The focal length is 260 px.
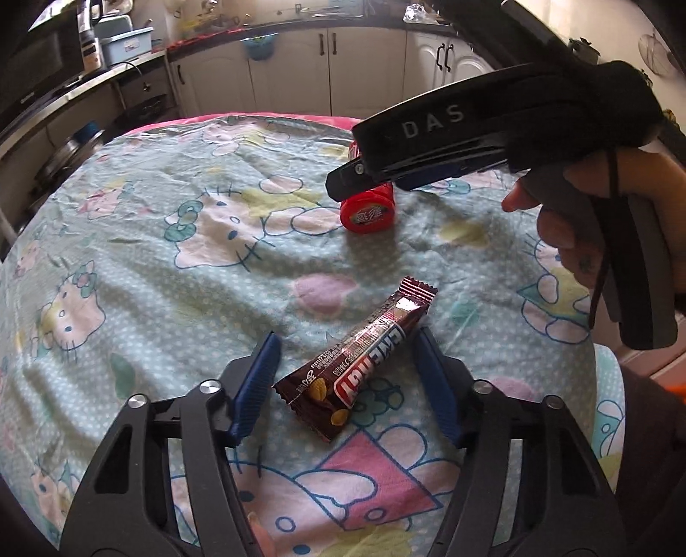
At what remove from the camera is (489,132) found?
6.4 centimetres

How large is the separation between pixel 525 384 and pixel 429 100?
0.133 metres

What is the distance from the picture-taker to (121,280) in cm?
13.9

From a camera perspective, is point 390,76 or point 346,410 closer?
point 346,410

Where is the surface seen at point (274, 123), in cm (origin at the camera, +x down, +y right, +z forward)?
(-17.4, -7.9, 26.5)

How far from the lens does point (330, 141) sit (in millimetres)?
241

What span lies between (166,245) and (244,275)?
0.246ft

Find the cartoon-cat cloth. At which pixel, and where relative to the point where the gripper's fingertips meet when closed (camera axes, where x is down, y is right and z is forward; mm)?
(172, 257), offset (-45, -114, 21)

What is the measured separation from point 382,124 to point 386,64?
146.9 centimetres

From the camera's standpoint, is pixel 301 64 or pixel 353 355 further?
pixel 301 64

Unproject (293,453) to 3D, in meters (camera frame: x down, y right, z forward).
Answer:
(0.074, -0.020, 0.088)

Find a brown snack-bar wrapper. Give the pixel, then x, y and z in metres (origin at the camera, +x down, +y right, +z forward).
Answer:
[360,364], at (0.036, 0.007, 0.100)

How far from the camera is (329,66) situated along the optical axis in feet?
3.476

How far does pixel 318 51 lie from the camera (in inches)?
38.62

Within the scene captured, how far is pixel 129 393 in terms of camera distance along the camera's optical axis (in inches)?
3.73

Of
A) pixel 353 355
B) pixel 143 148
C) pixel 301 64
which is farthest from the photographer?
pixel 301 64

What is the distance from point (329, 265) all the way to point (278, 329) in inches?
1.80

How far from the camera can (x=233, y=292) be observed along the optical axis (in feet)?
0.445

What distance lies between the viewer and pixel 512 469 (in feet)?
0.246
